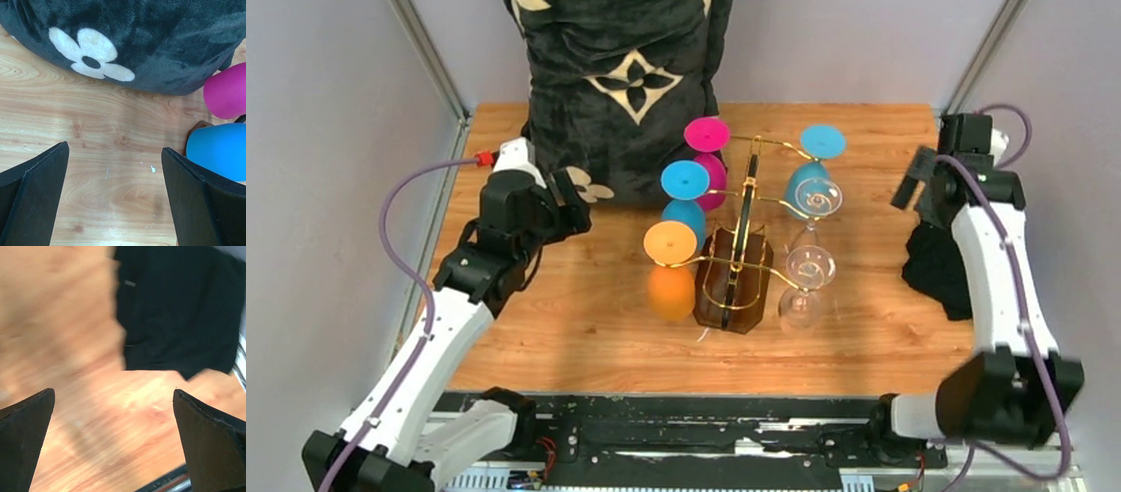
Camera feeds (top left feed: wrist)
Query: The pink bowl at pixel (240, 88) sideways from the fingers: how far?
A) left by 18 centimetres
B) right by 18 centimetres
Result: B)
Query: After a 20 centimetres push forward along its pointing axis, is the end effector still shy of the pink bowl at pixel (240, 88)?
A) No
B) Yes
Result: A)
